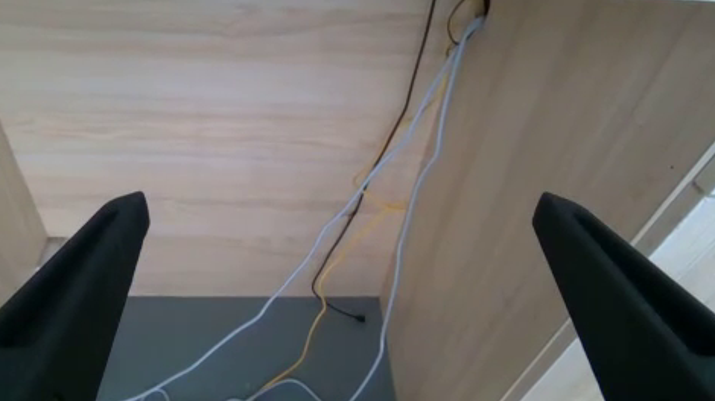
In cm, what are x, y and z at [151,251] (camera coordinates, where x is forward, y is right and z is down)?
(106.6, -45.5, 11.4)

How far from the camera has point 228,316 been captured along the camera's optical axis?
3.738 ft

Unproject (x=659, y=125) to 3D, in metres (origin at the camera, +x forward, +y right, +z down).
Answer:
(0.440, 0.244, -0.060)

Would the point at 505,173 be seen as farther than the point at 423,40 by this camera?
No

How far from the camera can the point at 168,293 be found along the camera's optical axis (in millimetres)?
1162

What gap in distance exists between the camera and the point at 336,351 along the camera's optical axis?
1129 mm

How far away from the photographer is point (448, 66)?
0.809m

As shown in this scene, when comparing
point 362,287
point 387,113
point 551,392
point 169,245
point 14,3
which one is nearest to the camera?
point 551,392

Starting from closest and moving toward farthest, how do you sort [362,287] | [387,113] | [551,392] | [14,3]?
1. [551,392]
2. [14,3]
3. [387,113]
4. [362,287]

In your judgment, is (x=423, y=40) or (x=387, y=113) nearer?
(x=423, y=40)

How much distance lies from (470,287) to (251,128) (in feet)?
1.478

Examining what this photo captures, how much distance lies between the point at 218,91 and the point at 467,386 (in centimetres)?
60.7

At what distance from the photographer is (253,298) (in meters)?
1.180

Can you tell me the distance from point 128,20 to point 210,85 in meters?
0.153

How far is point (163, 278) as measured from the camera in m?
1.115

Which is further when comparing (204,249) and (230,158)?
(204,249)

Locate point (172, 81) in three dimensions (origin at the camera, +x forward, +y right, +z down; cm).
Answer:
(79.7, -29.9, -19.1)

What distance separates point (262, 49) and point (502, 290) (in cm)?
50.0

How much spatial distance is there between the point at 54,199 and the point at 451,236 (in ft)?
2.440

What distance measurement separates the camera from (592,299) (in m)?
0.109

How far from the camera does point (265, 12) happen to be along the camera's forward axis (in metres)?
0.749

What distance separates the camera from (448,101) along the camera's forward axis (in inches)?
33.58

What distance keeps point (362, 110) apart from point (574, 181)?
0.422 metres
